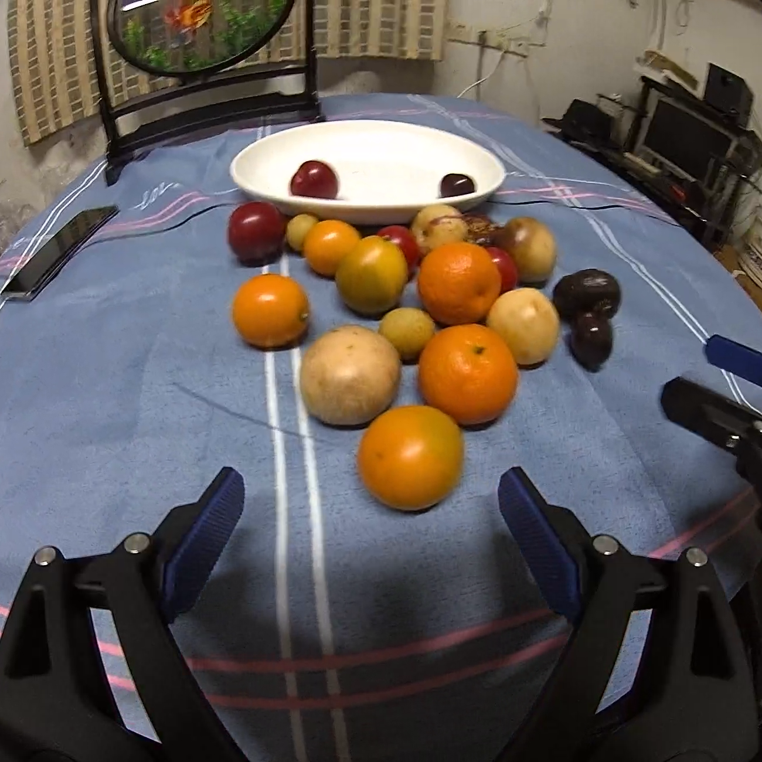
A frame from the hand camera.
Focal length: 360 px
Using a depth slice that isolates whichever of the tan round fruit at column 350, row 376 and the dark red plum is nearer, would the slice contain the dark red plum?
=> no
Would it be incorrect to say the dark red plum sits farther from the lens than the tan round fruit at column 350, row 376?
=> no
